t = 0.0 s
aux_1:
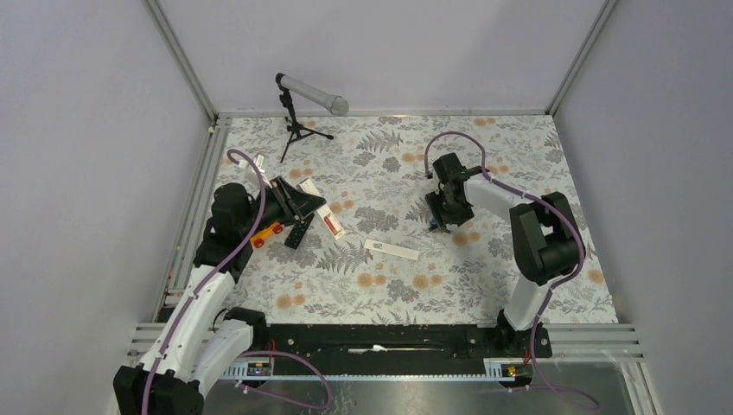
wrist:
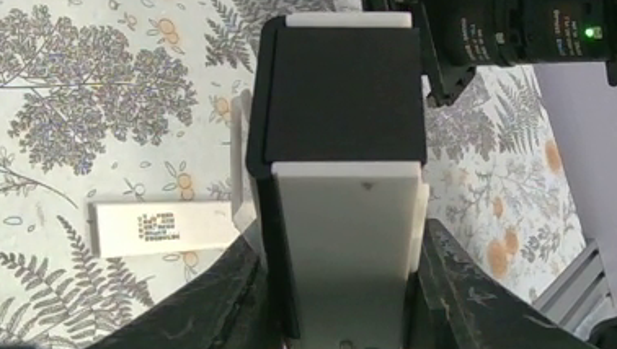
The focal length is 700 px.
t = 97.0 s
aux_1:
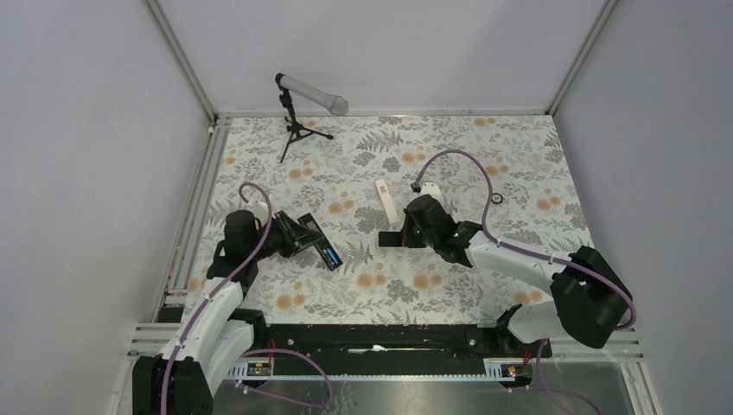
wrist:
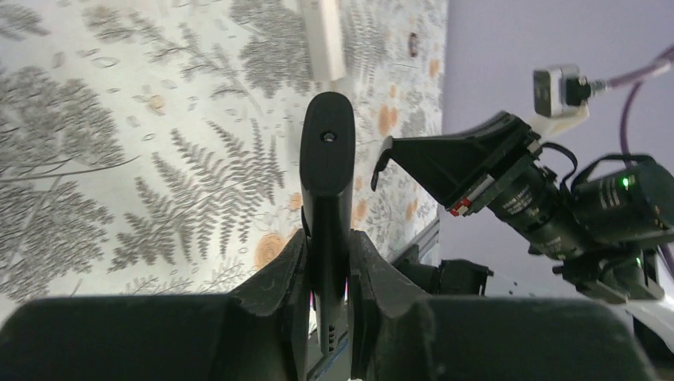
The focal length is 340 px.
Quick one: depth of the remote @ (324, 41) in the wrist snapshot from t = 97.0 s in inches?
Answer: about 12.3 inches
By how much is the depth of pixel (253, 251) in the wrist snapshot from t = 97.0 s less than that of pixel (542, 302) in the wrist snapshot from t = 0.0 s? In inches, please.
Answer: 17.8 inches
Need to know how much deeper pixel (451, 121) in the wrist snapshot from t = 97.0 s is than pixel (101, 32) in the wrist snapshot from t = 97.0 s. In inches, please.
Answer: about 26.3 inches
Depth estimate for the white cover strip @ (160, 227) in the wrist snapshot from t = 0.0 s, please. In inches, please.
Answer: about 15.7 inches
